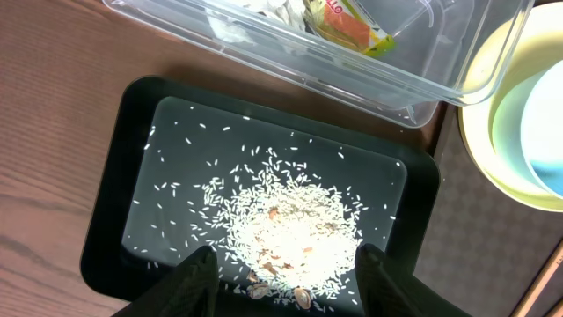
**Question:** Lateral offset, tool tip to the black tray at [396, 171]?
[1] 10.8 cm to the right
[2] 10.8 cm to the left
**Answer:** 1

**Question:** Lateral offset, tool tip to the chopstick at [538, 285]?
[1] 24.7 cm to the left
[2] 24.7 cm to the right
**Answer:** 2

**Question:** Lateral offset, tool tip to the yellow-and-orange wrapper?
[1] 5.0 cm to the left
[2] 5.0 cm to the right
**Answer:** 2

**Question:** Lateral offset, tool tip to the yellow plate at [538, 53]?
[1] 23.7 cm to the right
[2] 23.7 cm to the left
**Answer:** 1

**Question:** Determine the vertical component, in the gripper camera image, of the chopstick at [538, 285]'s offset from the gripper's pointing line.
[1] 15.8 cm up
[2] 15.8 cm down
**Answer:** 2

